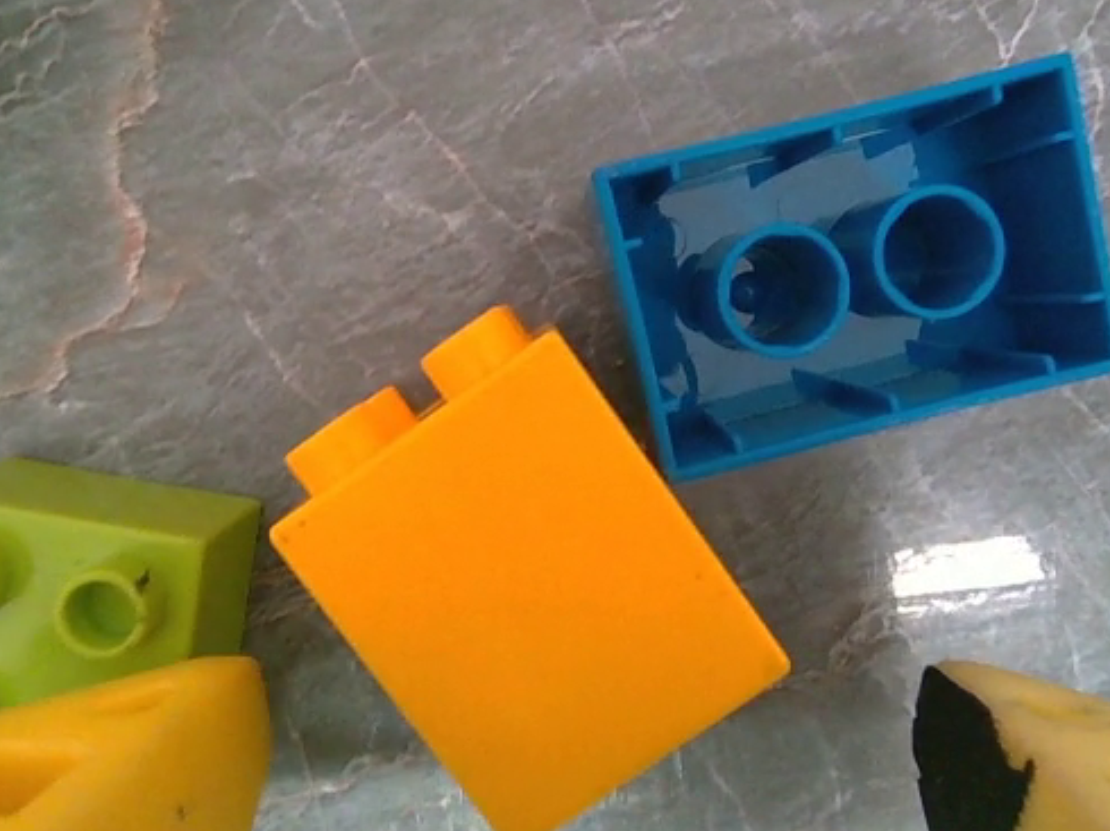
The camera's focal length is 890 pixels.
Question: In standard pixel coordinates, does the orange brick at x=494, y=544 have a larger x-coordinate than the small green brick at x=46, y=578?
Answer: yes

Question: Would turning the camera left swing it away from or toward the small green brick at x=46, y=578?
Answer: toward

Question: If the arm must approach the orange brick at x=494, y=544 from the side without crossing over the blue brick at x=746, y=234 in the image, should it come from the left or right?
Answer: left

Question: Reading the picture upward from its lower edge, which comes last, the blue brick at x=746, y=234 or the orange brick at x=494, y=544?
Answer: the blue brick

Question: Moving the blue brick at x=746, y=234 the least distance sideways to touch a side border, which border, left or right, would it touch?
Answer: right

